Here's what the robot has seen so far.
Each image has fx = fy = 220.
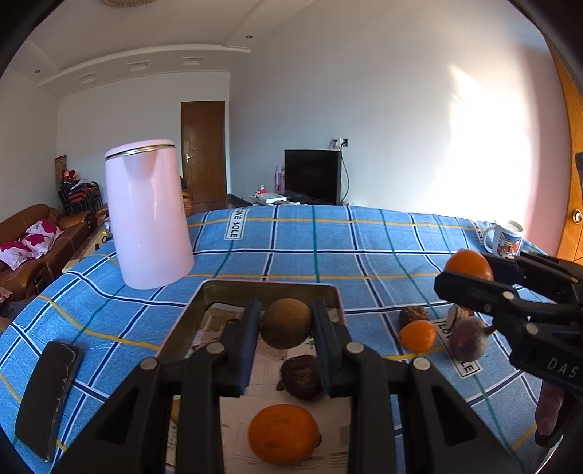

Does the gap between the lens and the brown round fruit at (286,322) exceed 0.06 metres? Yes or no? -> Yes
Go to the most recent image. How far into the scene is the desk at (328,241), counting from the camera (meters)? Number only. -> 0.415
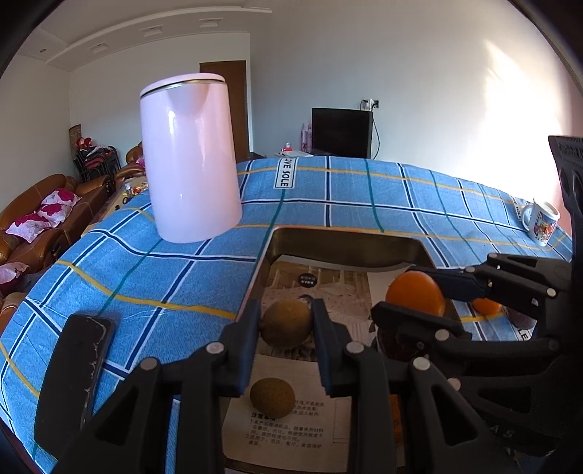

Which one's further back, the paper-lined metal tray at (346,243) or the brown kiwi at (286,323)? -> paper-lined metal tray
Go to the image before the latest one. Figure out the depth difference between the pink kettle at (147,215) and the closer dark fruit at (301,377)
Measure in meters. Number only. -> 0.114
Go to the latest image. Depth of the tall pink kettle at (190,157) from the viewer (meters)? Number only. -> 0.229
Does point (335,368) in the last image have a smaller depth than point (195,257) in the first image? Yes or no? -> Yes
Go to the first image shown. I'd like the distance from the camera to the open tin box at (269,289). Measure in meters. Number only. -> 0.240
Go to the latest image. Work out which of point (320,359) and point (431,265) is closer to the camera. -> point (320,359)
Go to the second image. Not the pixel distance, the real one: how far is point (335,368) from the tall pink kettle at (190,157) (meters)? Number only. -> 0.254
